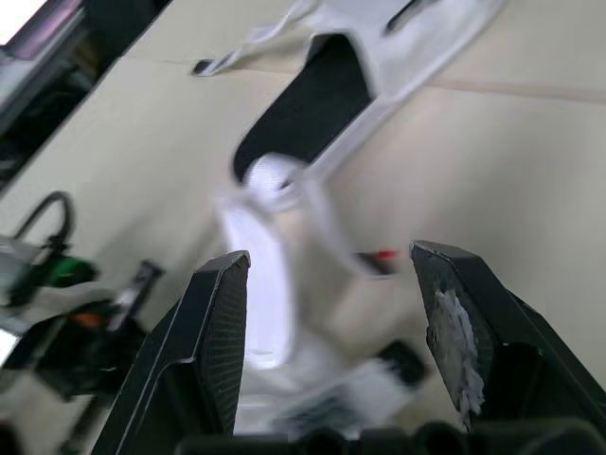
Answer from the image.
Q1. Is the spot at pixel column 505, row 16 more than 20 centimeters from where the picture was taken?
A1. yes

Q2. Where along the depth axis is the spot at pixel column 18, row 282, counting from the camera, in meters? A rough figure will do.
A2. Roughly 0.22 meters from the viewpoint.

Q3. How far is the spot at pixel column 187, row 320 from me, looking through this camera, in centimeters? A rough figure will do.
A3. It's roughly 7 centimeters from the lens.

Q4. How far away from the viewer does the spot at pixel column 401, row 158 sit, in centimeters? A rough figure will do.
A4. 24 centimeters.

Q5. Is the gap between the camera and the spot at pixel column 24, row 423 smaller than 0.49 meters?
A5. yes

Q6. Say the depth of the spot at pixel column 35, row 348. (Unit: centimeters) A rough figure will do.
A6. Depth: 21 centimeters.

